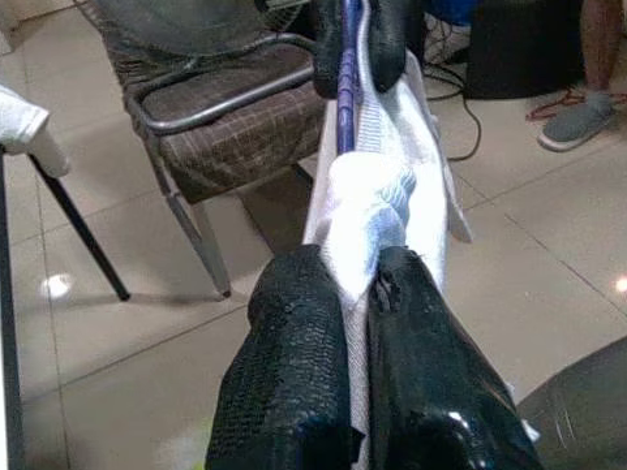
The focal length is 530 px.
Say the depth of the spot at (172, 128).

99.3 cm.

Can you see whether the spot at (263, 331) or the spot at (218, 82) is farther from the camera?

The spot at (218, 82).

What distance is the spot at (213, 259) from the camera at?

114.4 cm.

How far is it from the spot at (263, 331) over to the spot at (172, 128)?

98.6 cm.

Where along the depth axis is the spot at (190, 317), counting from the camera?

117.7 cm.

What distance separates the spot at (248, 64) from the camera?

114.4 cm.

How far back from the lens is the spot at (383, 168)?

10.2 cm.

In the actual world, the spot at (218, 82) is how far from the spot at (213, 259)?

38.1 cm.

